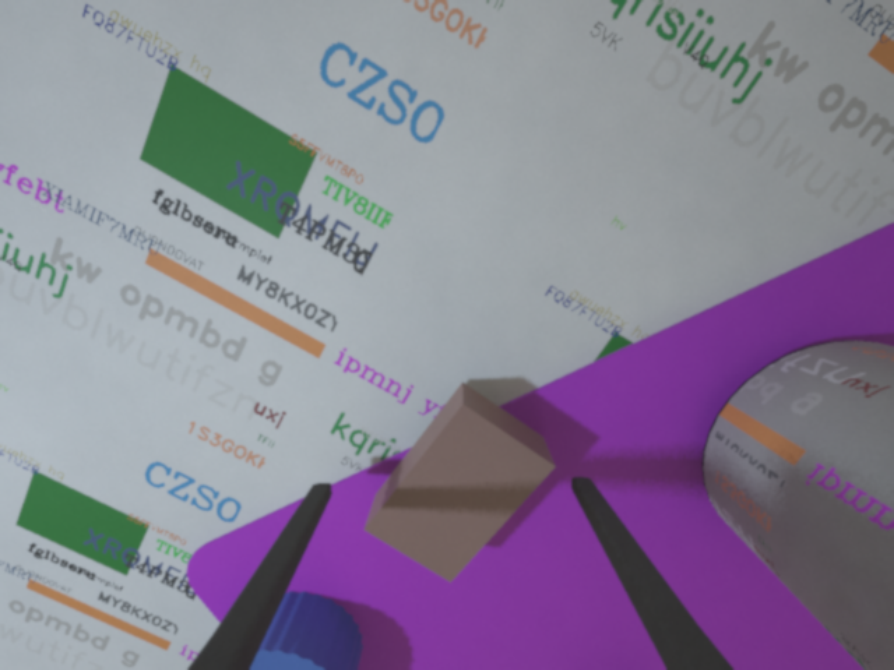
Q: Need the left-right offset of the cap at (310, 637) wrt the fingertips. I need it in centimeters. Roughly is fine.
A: Something like 5 cm left.
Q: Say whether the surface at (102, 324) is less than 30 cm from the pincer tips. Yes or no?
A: Yes
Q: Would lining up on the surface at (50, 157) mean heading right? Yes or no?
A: No
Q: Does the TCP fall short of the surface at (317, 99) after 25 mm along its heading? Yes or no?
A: No
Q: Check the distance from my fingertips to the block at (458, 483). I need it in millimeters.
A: The block at (458, 483) is 8 mm away.
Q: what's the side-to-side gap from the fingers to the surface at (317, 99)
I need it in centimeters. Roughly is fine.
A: My estimate is 4 cm left.
